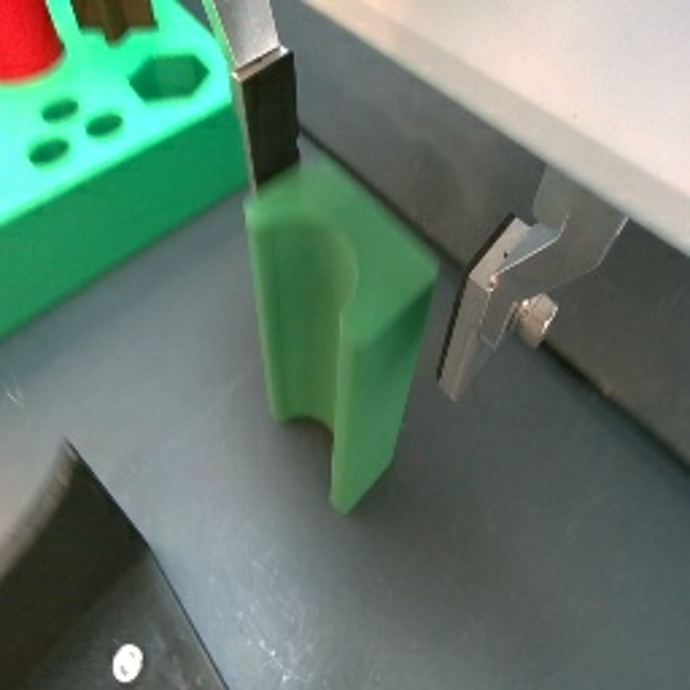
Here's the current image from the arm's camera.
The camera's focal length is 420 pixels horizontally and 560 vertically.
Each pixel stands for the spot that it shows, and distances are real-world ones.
Going straight from the spot at pixel [222, 367] to the spot at pixel [623, 613] covers 20.9 cm.
The spot at pixel [459, 79] has a depth from the camera of 7.5 cm.
Measured point to point, the spot at pixel [597, 300] and the spot at pixel [497, 588] are 12.7 cm apart.
The real-world distance between the spot at pixel [311, 357] and the spot at pixel [459, 79] is approximately 12.2 cm.
